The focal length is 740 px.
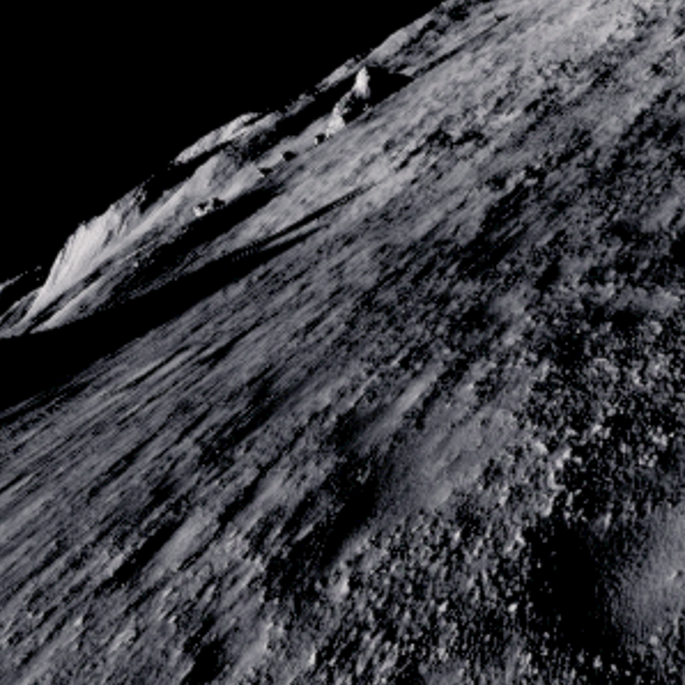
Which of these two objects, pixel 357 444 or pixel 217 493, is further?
pixel 217 493

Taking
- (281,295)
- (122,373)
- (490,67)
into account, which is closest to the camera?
(281,295)

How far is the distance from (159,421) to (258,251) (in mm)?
22109

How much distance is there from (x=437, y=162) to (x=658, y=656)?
82.7 ft

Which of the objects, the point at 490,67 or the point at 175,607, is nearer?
the point at 175,607

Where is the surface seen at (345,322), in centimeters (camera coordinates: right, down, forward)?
(14, -40, 1246)

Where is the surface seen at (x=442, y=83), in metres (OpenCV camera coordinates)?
(8.58, -22.55, 60.93)

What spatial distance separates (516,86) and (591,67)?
27.3ft

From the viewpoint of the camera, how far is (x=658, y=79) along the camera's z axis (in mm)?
16885

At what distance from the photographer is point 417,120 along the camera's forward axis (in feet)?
155

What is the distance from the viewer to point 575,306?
7411mm

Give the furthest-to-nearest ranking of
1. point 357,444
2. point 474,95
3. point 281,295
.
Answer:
point 474,95, point 281,295, point 357,444

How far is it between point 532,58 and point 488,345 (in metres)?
35.0

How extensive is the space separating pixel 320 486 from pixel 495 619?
313 centimetres

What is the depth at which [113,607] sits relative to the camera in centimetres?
751

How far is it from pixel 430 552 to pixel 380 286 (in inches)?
345

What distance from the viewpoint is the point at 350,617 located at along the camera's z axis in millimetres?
5119

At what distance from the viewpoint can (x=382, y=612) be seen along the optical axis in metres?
4.95

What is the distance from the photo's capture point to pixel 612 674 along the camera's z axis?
3.44 m

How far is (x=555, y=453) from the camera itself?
5.26m

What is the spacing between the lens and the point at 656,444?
4619 millimetres

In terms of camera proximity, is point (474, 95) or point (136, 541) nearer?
point (136, 541)

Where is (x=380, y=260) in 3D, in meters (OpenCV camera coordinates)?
(0.88, -1.82, 15.97)
